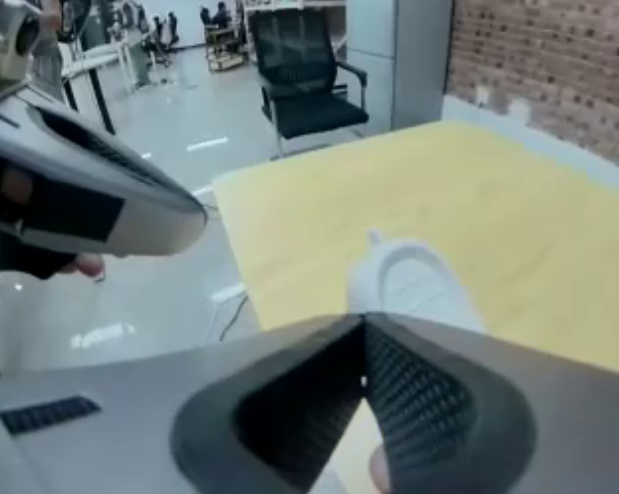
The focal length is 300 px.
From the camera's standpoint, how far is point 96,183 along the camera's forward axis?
0.302 ft

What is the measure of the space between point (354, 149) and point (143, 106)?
12.370ft

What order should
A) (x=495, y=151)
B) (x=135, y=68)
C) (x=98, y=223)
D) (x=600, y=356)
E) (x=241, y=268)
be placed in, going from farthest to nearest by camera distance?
(x=135, y=68), (x=495, y=151), (x=241, y=268), (x=600, y=356), (x=98, y=223)

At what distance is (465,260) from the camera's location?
0.988 ft

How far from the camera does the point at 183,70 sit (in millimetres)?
4391

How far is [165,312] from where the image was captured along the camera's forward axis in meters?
1.207

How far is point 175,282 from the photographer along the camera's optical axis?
1.310 m

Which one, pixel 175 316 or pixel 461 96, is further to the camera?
pixel 461 96

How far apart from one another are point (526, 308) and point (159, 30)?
6.412 meters

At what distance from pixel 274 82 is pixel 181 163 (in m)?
1.070

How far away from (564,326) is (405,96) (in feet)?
5.682

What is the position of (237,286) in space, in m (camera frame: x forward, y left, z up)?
(1.259, 0.293, -0.165)

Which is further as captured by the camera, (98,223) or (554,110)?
(554,110)

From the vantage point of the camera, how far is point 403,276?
226mm

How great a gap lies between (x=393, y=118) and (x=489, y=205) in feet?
4.974

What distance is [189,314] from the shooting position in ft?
3.914

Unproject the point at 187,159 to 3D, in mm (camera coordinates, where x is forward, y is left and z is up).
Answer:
(2178, 944, 618)

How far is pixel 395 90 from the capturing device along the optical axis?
5.015 feet

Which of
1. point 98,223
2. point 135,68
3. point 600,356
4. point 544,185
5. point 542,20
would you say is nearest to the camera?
point 98,223

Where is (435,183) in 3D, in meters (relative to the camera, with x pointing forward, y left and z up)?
(0.414, -0.189, 0.090)

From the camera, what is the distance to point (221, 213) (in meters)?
0.415

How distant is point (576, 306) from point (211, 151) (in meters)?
2.384
